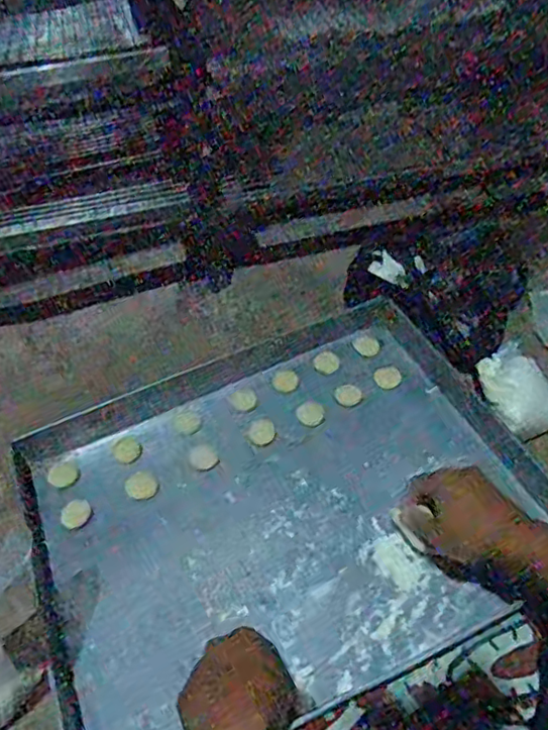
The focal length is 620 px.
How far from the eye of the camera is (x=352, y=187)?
85.7cm

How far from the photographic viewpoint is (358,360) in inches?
31.76

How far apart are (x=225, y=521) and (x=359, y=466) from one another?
0.166 meters

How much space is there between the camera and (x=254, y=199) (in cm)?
88.2

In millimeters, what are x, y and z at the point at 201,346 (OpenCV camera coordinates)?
(-104, -26, 888)

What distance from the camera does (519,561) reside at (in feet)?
1.945

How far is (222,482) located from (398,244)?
41.4 centimetres

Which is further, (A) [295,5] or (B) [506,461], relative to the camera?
(A) [295,5]

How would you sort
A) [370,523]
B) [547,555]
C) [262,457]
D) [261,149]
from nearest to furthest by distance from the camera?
1. [547,555]
2. [370,523]
3. [262,457]
4. [261,149]

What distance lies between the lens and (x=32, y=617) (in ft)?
2.003

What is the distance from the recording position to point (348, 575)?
624 mm

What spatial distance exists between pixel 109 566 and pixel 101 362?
0.319 metres

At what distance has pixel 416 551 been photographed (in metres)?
0.628

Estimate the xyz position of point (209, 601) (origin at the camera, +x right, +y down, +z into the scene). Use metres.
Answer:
(-0.065, 0.237, 0.615)

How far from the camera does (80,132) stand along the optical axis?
2.759ft

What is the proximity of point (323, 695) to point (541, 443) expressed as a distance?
0.373 m

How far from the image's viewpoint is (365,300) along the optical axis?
843 millimetres

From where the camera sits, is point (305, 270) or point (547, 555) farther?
point (305, 270)

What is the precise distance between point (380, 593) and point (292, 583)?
0.294 ft

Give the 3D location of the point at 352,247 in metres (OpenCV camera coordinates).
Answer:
(0.112, -0.166, 0.877)

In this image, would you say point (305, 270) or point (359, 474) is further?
point (305, 270)

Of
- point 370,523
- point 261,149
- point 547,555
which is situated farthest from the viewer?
point 261,149

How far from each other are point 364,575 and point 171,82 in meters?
0.659
